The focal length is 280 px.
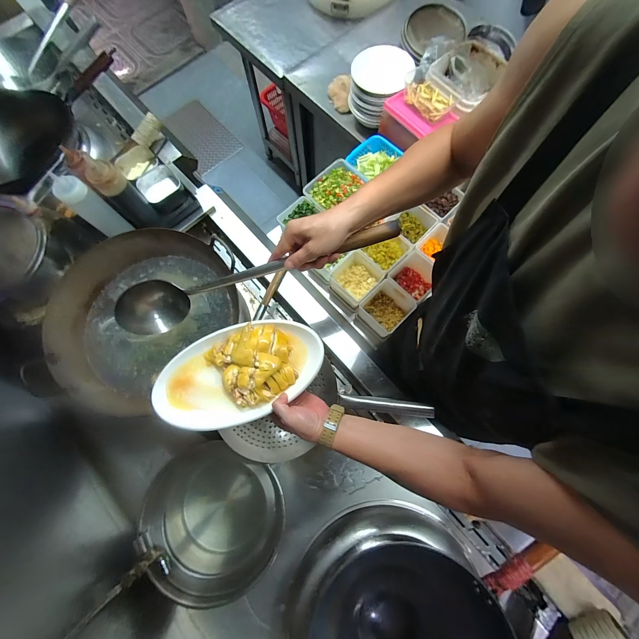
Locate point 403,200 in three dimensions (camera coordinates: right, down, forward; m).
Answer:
(0.138, -0.196, 0.452)

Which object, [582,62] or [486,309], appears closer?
[582,62]

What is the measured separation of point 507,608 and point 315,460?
0.520m

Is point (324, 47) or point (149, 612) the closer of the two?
point (149, 612)

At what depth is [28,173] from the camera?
0.883 meters

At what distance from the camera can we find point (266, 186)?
78.11 inches

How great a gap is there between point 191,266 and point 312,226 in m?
0.464

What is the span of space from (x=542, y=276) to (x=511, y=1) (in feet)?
7.379

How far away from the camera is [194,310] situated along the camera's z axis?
27.82 inches

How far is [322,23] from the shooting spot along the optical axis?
3.681 ft

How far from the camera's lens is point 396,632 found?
58.4 cm

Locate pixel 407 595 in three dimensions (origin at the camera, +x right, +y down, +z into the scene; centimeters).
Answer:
(19.6, 61.3, 61.2)

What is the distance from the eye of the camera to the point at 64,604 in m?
0.521

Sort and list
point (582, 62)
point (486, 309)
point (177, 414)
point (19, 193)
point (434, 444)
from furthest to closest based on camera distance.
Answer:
point (19, 193), point (177, 414), point (434, 444), point (486, 309), point (582, 62)

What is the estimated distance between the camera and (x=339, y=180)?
82.8 cm

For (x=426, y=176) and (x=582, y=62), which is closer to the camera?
(x=582, y=62)

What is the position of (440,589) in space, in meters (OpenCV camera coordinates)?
(0.265, 0.595, 0.605)

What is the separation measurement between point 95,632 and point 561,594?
916mm

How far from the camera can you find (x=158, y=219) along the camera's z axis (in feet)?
2.560

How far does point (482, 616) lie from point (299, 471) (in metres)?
0.471

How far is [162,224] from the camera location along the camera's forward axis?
2.602 ft

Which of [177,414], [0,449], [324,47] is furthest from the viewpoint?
[324,47]

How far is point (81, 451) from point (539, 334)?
99.9 centimetres
